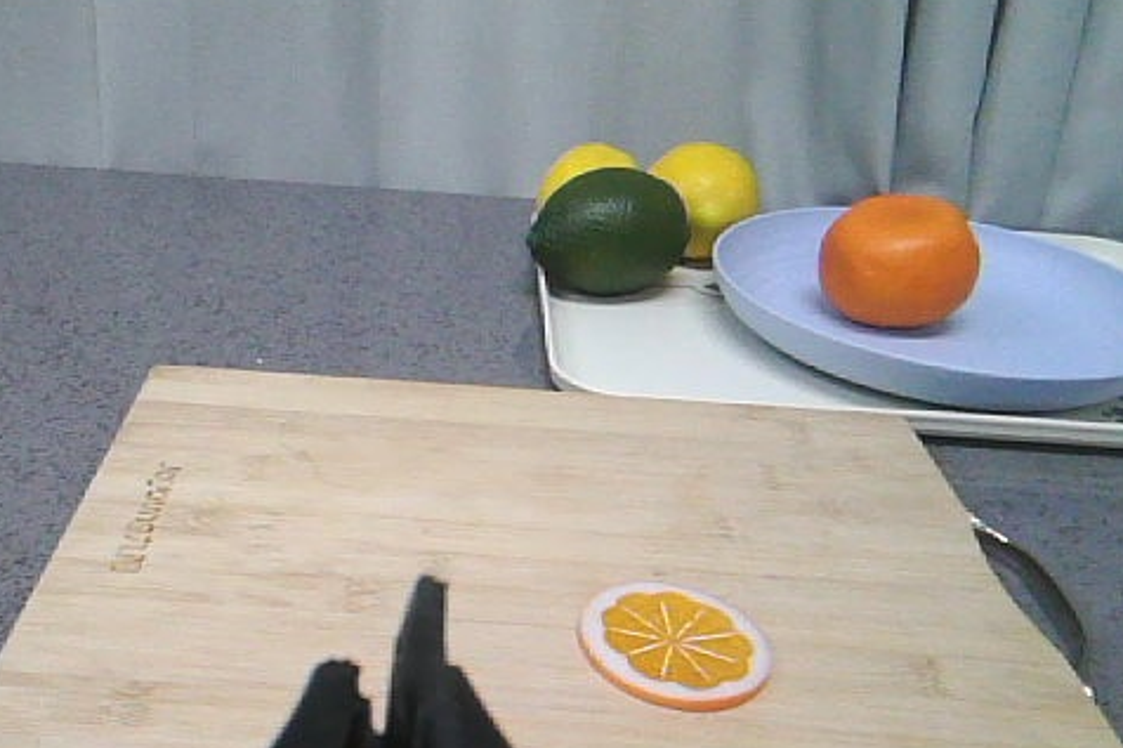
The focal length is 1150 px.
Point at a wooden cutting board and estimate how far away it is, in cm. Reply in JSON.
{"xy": [265, 513], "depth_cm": 41.4}
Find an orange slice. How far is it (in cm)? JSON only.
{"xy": [668, 642], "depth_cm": 35.8}
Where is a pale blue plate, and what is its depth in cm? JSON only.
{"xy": [1051, 333], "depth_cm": 61.7}
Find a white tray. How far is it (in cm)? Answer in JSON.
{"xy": [673, 340], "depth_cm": 59.6}
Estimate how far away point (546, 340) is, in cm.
55.9
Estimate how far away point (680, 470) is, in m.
0.45
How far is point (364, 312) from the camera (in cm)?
61.2
